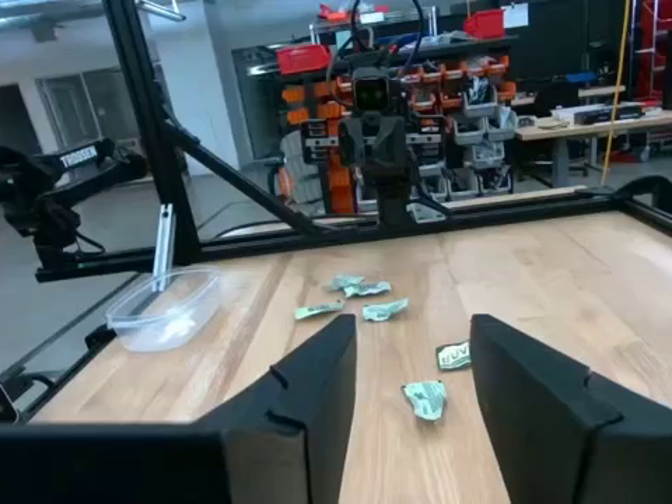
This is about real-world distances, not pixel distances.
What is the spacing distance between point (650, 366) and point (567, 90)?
3.037 meters

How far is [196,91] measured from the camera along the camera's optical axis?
4975 millimetres

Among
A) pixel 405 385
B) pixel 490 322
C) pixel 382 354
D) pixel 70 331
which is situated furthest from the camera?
pixel 70 331

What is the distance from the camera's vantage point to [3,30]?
178.86 inches

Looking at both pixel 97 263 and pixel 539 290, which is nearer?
pixel 539 290

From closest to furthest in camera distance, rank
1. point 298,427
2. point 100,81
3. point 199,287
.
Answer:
point 298,427 → point 199,287 → point 100,81

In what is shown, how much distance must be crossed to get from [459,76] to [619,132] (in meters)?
0.797

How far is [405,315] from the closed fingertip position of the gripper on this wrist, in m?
0.385

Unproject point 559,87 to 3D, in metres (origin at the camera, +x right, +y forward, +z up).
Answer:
(1.452, 2.838, 1.068)

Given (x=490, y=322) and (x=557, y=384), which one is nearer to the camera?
(x=557, y=384)

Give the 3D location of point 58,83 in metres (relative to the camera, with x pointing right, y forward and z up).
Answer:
(-2.802, 4.768, 1.709)

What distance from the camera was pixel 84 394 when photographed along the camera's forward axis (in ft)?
1.467

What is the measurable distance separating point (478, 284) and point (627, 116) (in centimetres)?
212.9

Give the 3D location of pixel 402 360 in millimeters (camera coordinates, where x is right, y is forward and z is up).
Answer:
(61, 409, -99)

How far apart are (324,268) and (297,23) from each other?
468.4cm

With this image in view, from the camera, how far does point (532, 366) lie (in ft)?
0.236

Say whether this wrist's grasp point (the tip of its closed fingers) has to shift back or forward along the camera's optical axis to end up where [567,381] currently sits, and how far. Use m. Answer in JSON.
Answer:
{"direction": "back", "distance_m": 0.042}

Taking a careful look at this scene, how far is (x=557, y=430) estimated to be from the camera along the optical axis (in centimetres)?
6.2

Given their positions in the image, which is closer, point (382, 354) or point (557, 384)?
point (557, 384)

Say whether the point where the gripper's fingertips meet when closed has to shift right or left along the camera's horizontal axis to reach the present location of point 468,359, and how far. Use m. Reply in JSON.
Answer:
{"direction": "right", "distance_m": 0.098}

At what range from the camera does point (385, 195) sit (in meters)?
0.720

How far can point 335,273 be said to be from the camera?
24.76 inches

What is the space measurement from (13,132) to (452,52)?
15.264 feet

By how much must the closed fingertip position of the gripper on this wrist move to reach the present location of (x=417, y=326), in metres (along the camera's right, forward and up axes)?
(0.066, 0.351, -0.058)

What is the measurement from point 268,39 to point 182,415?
4996 mm

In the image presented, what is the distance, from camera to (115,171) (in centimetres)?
87.0

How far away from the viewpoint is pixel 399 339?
0.445 m
